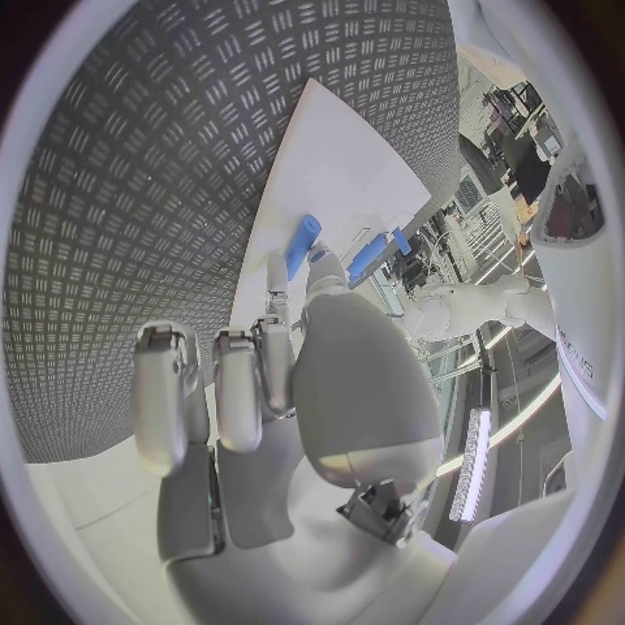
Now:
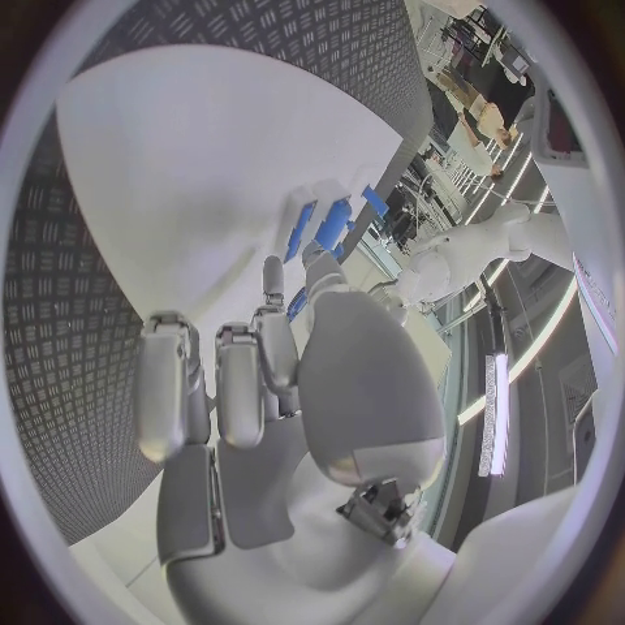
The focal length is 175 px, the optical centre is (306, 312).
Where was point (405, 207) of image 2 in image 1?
[419, 255]
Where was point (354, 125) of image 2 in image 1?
[404, 183]
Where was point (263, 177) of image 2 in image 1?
[349, 201]
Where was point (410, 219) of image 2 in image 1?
[422, 267]
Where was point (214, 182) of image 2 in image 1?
[330, 192]
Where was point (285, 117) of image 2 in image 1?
[374, 171]
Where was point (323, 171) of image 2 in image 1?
[376, 208]
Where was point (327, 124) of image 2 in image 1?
[390, 180]
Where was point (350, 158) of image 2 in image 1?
[394, 204]
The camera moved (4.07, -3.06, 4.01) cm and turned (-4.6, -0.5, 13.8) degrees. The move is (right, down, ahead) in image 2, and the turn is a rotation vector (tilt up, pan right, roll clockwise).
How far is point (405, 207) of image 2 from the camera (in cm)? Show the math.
Same point in image 1: (419, 255)
Lens distortion: too large to triangulate
Depth ≈ 136.8 cm
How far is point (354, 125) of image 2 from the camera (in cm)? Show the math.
Same point in image 1: (404, 183)
Lens distortion: too large to triangulate
Depth ≈ 11.0 cm
